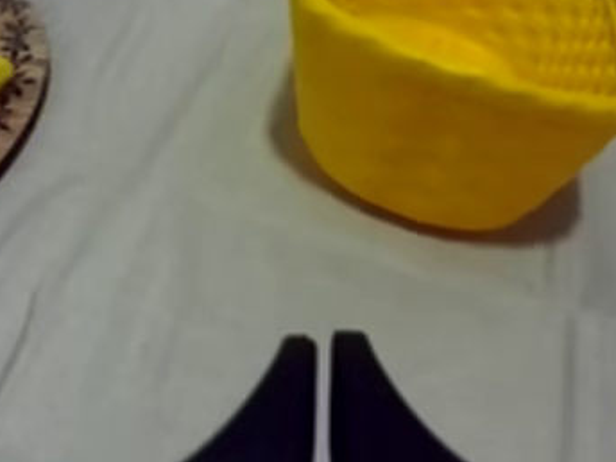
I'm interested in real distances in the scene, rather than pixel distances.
Query: Quick check: how far is pixel (x=49, y=126) from pixel (x=36, y=221)?
Result: 6 centimeters or so.
Query: Length of the straight line joining pixel (x=160, y=287) and pixel (x=564, y=367)?
Result: approx 19 centimeters
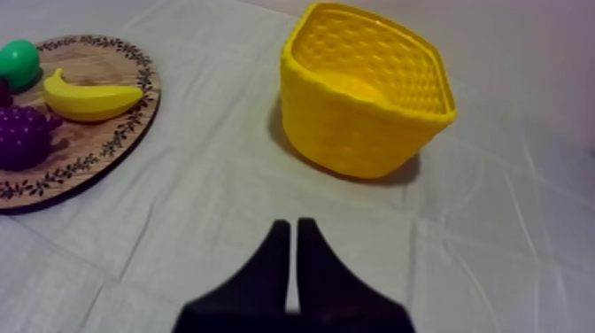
Query: Quick check: how far is pixel (x=220, y=68) from pixel (x=258, y=239)?
Result: 25 centimeters or so.
Query: Length of the straight line joining pixel (x=509, y=300) and pixel (x=50, y=243)?
Result: approx 45 centimeters
